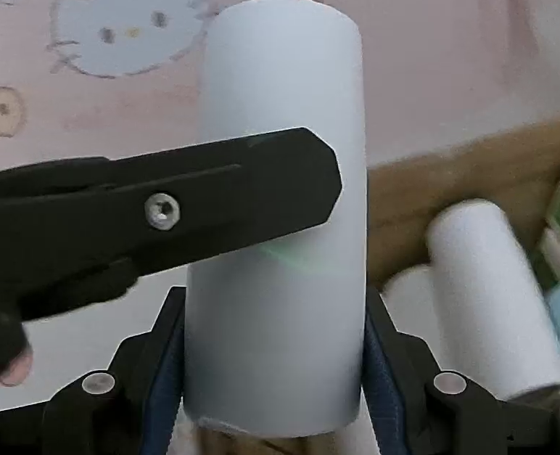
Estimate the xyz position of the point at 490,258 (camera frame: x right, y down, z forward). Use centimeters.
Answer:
(9.1, 1.5, 17.9)

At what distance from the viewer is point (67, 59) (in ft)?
1.440

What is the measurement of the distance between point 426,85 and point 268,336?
0.405 m

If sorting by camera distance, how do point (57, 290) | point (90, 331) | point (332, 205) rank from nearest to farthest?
1. point (57, 290)
2. point (332, 205)
3. point (90, 331)

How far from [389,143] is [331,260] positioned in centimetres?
36.0

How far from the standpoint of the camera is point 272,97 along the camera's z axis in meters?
0.099

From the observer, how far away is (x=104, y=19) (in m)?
0.419

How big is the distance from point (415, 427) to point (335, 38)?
9.1 centimetres

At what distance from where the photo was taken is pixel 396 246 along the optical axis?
0.217 metres

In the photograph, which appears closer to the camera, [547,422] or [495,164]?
[547,422]

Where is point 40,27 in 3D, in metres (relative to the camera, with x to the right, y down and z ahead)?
(-0.266, -0.216, 0.407)

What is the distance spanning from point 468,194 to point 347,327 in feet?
0.428

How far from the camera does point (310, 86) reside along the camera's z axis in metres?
0.101

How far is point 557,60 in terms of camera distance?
37.6cm

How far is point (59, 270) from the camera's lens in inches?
2.22

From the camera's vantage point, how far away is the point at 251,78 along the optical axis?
100 millimetres

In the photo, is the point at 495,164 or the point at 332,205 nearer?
the point at 332,205

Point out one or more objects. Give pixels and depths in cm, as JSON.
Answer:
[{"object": "cardboard box", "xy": [484, 156], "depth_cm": 18.6}]
